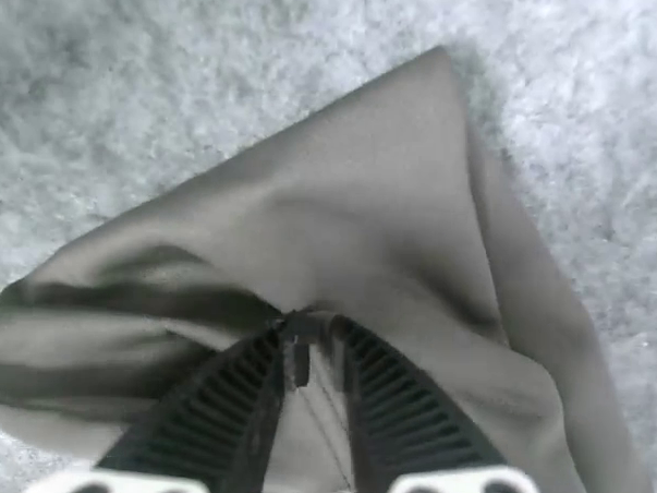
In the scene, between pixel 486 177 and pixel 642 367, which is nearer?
pixel 486 177

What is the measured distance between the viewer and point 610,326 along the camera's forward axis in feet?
0.511

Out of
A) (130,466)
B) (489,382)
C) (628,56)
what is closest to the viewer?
(130,466)

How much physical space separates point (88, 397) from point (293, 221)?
0.078 metres

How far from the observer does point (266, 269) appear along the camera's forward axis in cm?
13.5

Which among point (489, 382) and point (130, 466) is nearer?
point (130, 466)

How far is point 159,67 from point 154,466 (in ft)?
0.316

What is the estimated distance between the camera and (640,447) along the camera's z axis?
0.608 ft

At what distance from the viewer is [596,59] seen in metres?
0.119

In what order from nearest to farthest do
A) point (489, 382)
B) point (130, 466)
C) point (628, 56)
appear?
1. point (130, 466)
2. point (628, 56)
3. point (489, 382)

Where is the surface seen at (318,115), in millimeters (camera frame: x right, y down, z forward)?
(-2, -33, 124)

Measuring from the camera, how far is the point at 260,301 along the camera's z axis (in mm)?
142

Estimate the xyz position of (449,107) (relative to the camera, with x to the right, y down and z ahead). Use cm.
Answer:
(3.0, -3.4, 12.2)

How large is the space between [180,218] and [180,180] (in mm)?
22

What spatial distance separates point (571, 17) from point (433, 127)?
4.0 cm

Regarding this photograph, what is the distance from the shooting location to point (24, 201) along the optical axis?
0.151m

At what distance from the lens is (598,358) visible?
151 mm

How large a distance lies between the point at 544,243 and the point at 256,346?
0.087 metres

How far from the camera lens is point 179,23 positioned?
0.402ft

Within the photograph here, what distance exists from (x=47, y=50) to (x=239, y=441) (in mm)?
110

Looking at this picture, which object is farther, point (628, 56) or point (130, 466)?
point (628, 56)

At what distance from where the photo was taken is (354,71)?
4.90 inches

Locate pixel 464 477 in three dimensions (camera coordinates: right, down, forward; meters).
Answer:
(0.020, 0.035, 0.075)
